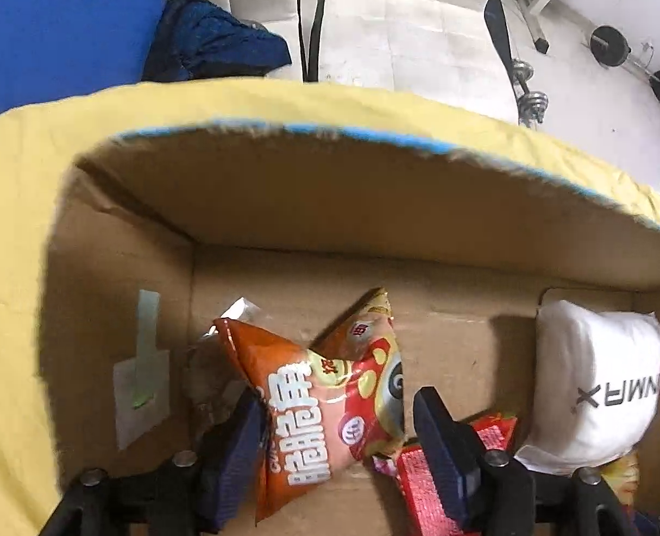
- point 419,344 distance from lens: 6.7 inches
- less depth (point 293,525 vs point 127,279): point 127,279
- estimated depth of point 139,90: 6.9 inches
- less depth (point 576,104 vs point 94,125): point 94,125
- depth reading for point 405,175: 3.0 inches
- point 293,525 to point 127,279 straight line: 6.4 inches
